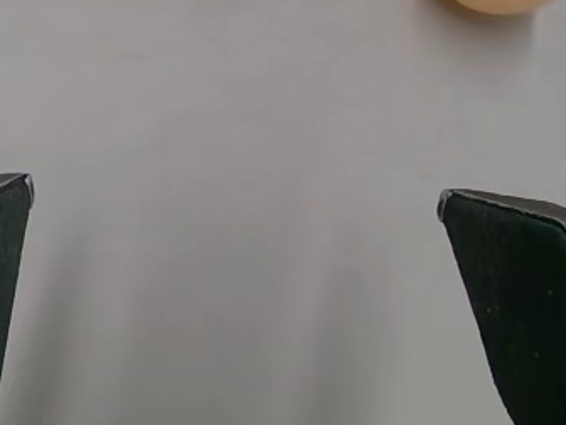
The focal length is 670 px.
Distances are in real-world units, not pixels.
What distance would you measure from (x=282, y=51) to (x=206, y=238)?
0.205 feet

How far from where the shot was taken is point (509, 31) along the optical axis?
0.237 m

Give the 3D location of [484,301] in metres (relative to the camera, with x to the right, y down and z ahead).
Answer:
(0.027, 0.012, 0.097)

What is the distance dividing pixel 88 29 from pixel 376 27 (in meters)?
0.092

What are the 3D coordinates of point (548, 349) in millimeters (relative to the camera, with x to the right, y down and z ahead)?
(30, 15, 81)

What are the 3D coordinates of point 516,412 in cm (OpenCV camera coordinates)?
(2.9, 2.5, 8.9)

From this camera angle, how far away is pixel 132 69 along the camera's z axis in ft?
0.597

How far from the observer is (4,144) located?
0.166 m

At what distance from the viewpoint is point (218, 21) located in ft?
0.635

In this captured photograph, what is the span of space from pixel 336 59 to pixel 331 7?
0.017 m

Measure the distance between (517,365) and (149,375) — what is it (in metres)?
0.107

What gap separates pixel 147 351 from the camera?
172mm

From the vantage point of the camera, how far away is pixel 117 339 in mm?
170

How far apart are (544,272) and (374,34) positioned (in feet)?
0.486

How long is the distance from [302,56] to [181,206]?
0.061 meters

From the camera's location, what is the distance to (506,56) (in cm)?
23.4

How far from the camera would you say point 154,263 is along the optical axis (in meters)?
0.176

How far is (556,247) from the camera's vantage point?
0.258 feet
